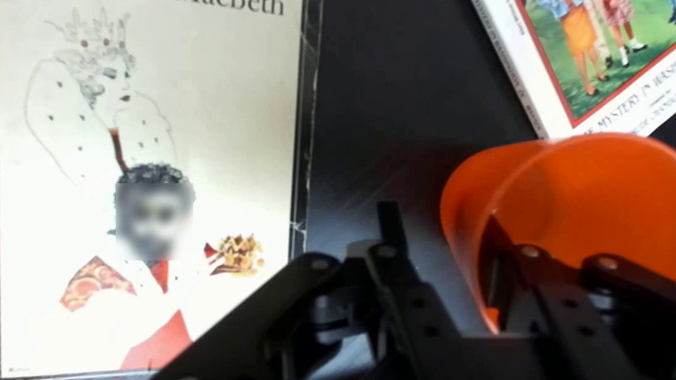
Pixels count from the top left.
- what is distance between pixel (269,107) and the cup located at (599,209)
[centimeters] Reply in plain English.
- About 14.3 centimeters.
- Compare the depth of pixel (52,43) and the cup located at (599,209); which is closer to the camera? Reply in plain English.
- That's pixel (52,43).
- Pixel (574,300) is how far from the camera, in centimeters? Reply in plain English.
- It's roughly 9.7 centimeters from the lens.
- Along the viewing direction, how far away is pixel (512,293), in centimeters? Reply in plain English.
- Pixel (512,293) sits about 12.3 centimeters away.
